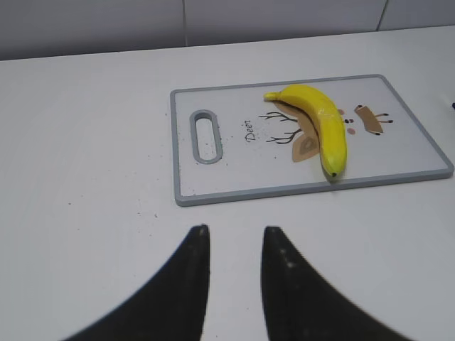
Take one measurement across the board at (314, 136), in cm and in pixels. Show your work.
Real size ≈ 36.3 cm
Edges: (173, 148), (423, 128)
Apparent size = sqrt((423 - 173)^2 + (148 - 128)^2) = 251 px
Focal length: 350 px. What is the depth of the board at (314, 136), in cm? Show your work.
Depth = focal length * real size / apparent size = 350 * 36.3 / 251 = 50.6 cm
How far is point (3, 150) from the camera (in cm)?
47.7
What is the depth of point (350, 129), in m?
0.509
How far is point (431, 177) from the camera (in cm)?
45.6
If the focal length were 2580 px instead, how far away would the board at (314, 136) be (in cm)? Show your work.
Depth = focal length * real size / apparent size = 2580 * 36.3 / 251 = 373.1 cm
